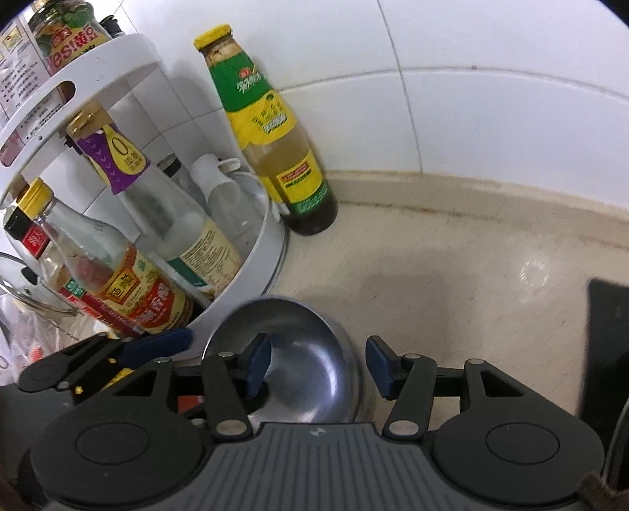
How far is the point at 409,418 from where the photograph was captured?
6.0 cm

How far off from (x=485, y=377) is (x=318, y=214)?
0.937 feet

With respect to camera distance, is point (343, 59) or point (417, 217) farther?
point (417, 217)

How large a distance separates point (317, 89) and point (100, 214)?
15.49 inches

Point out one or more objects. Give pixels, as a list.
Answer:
- glass lid [28,283]
- bowl [302,353]

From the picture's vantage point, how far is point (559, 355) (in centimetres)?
17.5

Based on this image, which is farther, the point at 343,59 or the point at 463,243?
the point at 463,243

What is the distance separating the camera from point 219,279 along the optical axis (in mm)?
269

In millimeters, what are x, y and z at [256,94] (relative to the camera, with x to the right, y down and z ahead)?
(-55, -163, 226)

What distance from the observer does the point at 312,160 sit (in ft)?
0.991

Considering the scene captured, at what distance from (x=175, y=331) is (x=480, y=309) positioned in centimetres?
24.7

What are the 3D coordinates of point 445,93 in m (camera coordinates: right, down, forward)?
(0.115, -0.161, 0.207)

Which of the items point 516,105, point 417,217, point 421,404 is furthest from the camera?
point 417,217

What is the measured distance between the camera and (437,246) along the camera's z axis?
286 millimetres

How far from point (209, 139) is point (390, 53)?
31.2cm

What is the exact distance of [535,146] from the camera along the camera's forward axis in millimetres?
196

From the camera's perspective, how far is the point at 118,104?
0.352m

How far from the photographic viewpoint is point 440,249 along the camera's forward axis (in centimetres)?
28.2
